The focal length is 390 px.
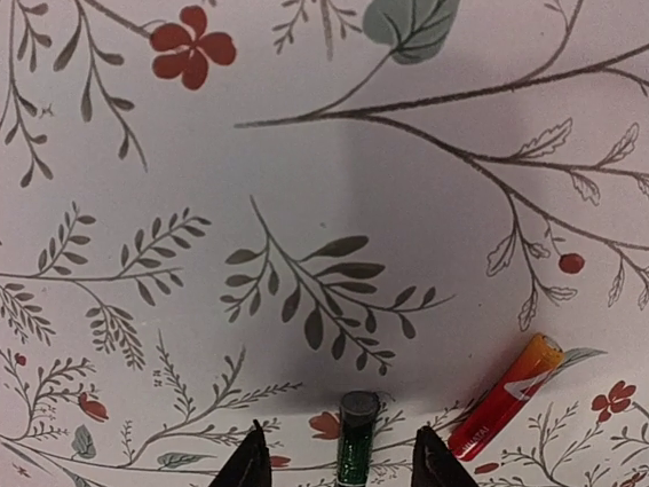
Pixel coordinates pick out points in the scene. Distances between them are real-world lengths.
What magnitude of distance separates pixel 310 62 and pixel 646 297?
4.42 inches

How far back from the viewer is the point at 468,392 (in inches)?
3.92

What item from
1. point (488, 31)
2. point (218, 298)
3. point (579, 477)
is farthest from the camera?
point (579, 477)

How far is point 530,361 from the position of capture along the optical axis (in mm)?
87

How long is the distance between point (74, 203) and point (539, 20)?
11.8cm

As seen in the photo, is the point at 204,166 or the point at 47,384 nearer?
the point at 204,166

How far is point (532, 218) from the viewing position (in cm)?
8.2

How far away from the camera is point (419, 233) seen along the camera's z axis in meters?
0.085

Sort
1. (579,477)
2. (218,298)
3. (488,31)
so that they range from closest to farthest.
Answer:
(488,31) < (218,298) < (579,477)

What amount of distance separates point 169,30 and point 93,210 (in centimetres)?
4.7

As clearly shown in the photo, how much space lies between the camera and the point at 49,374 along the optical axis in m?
0.106

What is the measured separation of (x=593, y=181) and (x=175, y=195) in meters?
0.099

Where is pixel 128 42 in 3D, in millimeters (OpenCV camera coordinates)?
(-44, -45, 72)

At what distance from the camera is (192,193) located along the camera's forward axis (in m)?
0.084

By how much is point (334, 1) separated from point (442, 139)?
0.119ft

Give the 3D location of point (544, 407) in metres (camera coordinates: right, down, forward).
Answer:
(0.068, 0.051, 0.102)

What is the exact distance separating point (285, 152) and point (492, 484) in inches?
5.20

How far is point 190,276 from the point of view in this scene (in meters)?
0.091

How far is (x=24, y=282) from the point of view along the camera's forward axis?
3.71 inches

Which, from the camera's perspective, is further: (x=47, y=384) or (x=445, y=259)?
(x=47, y=384)

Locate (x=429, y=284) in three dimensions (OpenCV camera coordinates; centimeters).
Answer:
(2.5, 1.0, 8.9)

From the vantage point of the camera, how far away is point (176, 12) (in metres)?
0.070
